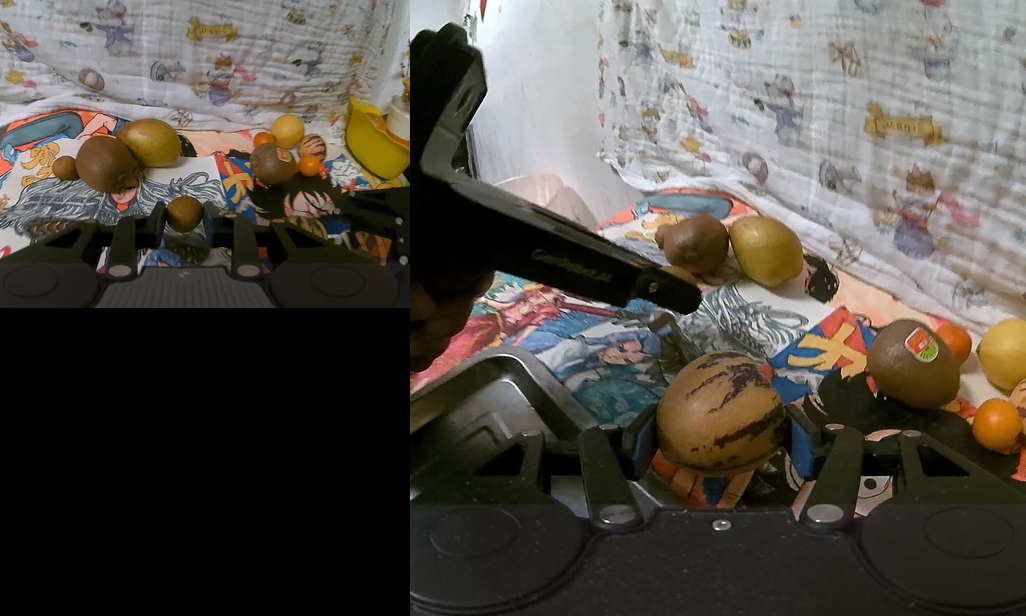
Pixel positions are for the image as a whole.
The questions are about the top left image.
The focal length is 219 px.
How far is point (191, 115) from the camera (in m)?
0.31
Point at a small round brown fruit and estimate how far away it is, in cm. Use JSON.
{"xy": [184, 212], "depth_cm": 13.8}
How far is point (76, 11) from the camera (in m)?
0.20
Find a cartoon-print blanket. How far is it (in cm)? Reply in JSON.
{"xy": [182, 38], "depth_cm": 25.0}
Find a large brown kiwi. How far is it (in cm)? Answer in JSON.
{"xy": [105, 166], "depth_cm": 19.7}
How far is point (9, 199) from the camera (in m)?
0.17
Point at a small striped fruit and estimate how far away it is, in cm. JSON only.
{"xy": [312, 146], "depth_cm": 29.7}
